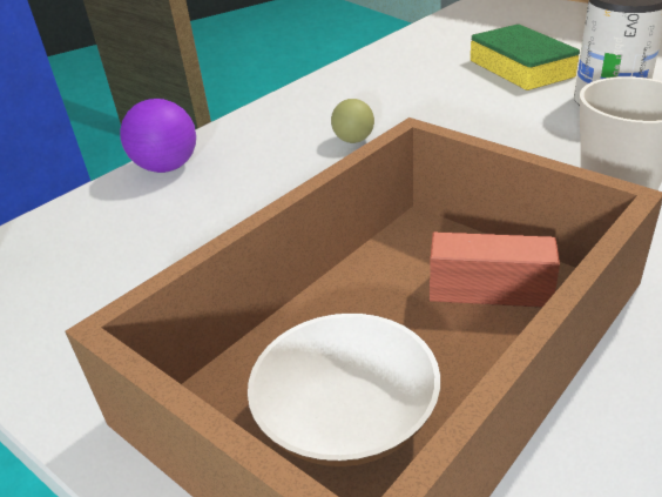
- measured depth of the block at [493, 269]: 16.3 in
- the sponge at [524, 56] depth estimate: 28.0 in
- shallower of the spot at [471, 495] and the ball at [157, 135]: The spot at [471, 495]
- the spot at [650, 166] depth (from camera): 19.1 in
- far object the spot at [551, 183] vs the spot at [139, 268]: The spot at [139, 268]
